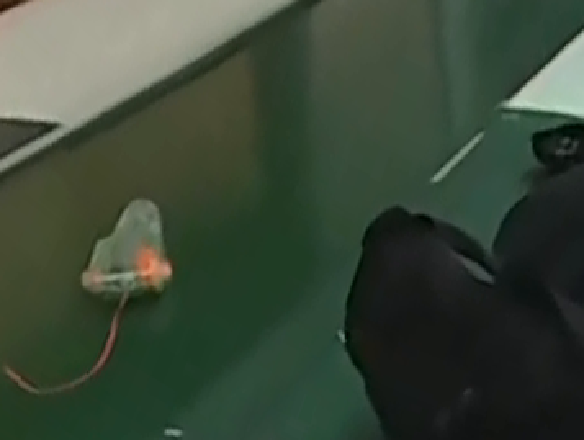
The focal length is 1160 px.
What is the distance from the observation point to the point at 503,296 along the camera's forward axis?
0.567 metres

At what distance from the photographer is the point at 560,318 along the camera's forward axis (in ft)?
1.834

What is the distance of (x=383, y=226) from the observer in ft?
2.039

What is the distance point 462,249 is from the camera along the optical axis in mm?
585

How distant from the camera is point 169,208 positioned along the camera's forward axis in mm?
2778

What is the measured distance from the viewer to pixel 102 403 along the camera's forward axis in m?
1.097

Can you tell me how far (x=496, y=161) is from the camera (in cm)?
106.7

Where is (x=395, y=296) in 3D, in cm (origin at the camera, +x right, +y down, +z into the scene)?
(5.4, 4.0, 60.6)

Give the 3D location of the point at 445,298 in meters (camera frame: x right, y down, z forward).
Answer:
(0.078, 0.040, 0.585)

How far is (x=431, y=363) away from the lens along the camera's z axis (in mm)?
598

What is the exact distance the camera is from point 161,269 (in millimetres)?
843
